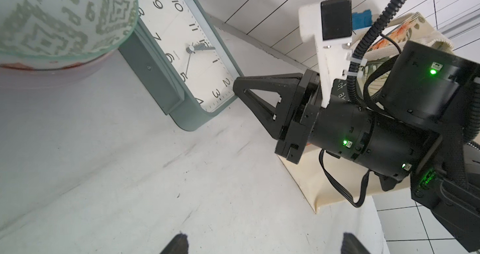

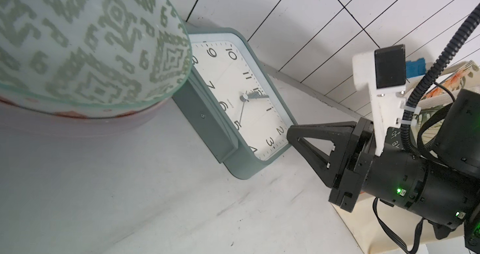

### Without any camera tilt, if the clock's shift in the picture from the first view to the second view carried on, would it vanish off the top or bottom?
Bottom

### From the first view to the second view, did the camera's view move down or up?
Up

